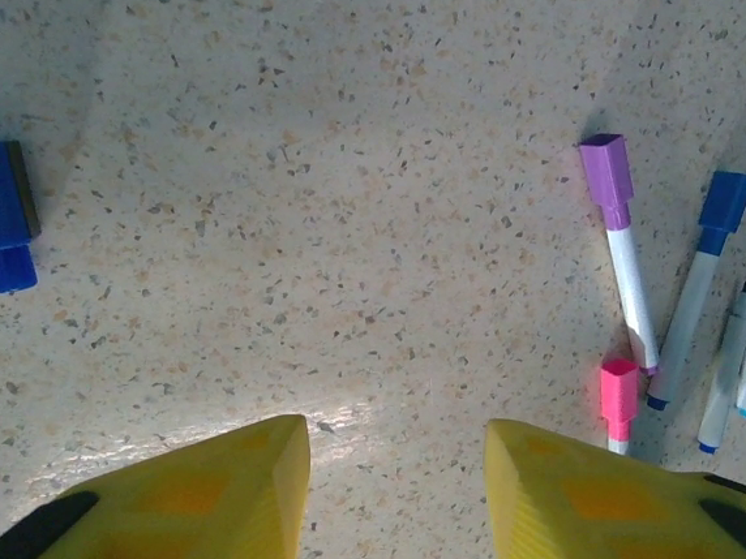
Question: how far is the purple cap @ [607, 179] in front of gripper along the direction its pointing
(Unit: cm) Answer in a sentence.
Answer: It's 10.6 centimeters.

Question: State the gripper-frame displacement from the fingertips to the blue block @ [0, 207]. (Unit: cm) Answer in a sentence.
Answer: You'd move 8.5 centimeters left, 3.4 centimeters up and 3.2 centimeters forward.

Question: how do i move the hand so it points straight at the purple cap @ [607, 179], left/right and up/down
(Unit: cm) Tell me briefly.
Answer: 7.4 centimeters right and 1.7 centimeters up, roughly.

Question: What is the depth gap between the gripper fingertips and the pink cap @ [618, 396], along the approach direction only? (Unit: cm) Answer in a sentence.
Answer: It's 9.5 centimeters.

Question: How much lateral travel brings the tool tip in line with the pink cap @ [618, 396]? (Unit: cm) Tell me briefly.
Answer: About 9.3 centimeters right.

Question: Distance between end-effector fingertips and the blue cap @ [727, 201]? (Unit: cm) Tell me briefly.
Answer: Around 19.1 centimeters, I'd say.

